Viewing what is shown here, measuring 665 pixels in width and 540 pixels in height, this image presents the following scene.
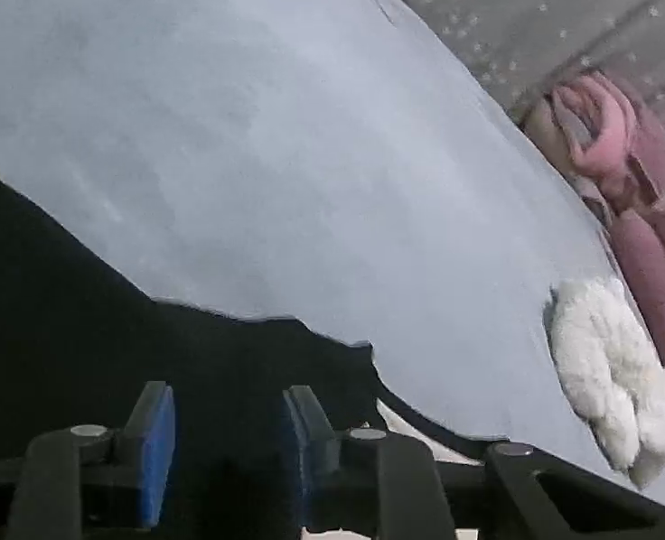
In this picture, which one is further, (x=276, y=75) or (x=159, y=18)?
(x=276, y=75)

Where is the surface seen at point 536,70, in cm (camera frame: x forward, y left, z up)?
(251.1, -82.5, 77.0)

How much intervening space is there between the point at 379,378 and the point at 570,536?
1.074 ft

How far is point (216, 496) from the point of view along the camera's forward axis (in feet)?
0.831

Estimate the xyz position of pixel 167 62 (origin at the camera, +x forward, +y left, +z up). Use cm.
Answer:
(43.9, 11.1, 14.3)

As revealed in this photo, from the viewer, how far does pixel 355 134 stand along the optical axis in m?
0.651

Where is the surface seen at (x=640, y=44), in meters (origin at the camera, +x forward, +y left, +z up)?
(2.450, -1.287, 0.889)

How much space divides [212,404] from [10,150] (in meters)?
0.142

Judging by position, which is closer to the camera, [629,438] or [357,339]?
[357,339]

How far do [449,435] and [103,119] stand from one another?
0.300 m

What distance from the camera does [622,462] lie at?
2.409ft

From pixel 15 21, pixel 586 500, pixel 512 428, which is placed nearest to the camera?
pixel 586 500

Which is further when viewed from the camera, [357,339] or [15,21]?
[357,339]

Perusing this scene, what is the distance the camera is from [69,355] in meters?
0.226

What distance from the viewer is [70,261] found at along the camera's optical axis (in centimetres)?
25.1

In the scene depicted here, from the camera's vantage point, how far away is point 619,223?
1738 millimetres

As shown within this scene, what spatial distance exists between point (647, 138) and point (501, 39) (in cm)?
66.6

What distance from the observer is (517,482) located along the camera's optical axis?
0.088 m

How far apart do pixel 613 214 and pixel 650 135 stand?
13.61 inches

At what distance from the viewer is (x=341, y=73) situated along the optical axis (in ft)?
2.430

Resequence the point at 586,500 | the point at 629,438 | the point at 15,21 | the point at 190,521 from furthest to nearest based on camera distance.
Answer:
the point at 629,438 > the point at 15,21 > the point at 190,521 > the point at 586,500

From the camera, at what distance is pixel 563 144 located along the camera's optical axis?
234.7 cm

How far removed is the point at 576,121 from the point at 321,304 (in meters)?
2.241
